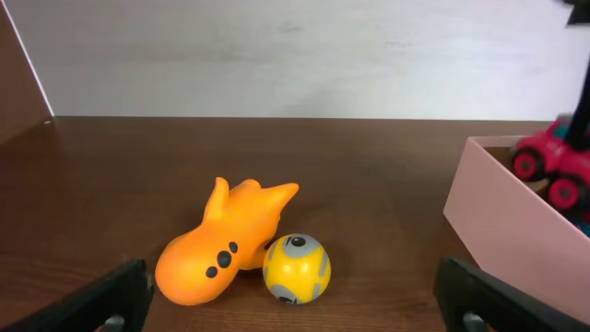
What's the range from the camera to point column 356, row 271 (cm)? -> ~29.1 cm
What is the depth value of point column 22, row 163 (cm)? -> ~46.7 cm
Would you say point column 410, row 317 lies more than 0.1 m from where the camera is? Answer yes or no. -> yes
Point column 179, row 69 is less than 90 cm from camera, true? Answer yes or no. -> yes
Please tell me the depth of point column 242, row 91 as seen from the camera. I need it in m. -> ~0.596 m
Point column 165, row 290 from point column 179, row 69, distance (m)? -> ~0.464 m
